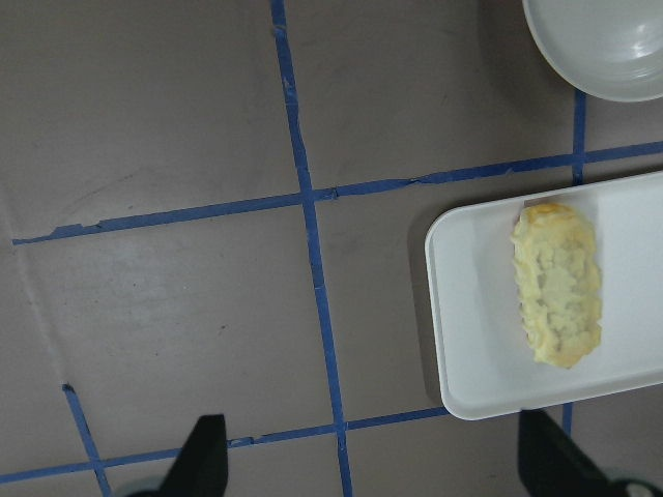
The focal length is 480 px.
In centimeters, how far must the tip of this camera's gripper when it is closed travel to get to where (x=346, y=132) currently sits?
28.0

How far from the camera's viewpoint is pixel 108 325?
1.410 ft

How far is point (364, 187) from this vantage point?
0.41m

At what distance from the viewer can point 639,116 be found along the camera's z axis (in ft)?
1.34

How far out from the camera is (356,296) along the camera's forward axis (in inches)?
17.33

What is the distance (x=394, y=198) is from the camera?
41.4cm

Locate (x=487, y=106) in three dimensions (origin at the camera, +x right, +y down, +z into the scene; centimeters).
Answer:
(12.4, -11.5, 39.6)

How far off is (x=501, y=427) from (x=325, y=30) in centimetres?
41.9

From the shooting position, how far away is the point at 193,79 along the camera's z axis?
371mm

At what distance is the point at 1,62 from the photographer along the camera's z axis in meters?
0.36

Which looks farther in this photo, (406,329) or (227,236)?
(406,329)

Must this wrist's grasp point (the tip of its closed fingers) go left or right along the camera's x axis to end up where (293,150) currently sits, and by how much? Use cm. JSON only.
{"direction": "left", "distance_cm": 4.7}

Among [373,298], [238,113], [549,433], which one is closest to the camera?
[549,433]

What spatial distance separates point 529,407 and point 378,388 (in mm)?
158

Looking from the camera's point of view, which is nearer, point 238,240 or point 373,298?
point 238,240

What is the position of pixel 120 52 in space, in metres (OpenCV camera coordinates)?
(-0.164, -0.146, 0.362)

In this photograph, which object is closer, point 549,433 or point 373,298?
point 549,433

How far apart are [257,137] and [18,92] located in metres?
0.18

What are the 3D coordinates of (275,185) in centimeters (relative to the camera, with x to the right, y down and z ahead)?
(-5.3, -5.0, 40.2)

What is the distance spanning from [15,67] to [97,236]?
141 mm

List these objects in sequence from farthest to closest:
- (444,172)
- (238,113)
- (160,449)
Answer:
(160,449) → (444,172) → (238,113)

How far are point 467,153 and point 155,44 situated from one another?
0.26 meters

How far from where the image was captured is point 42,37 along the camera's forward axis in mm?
354

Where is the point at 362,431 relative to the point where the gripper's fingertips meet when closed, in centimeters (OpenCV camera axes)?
(1.4, 12.9, 32.7)

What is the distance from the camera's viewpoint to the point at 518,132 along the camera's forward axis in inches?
15.94

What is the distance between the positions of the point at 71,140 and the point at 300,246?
20.2cm

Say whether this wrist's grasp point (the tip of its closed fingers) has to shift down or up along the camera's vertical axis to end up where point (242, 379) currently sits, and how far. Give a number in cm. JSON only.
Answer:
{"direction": "down", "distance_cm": 6.8}
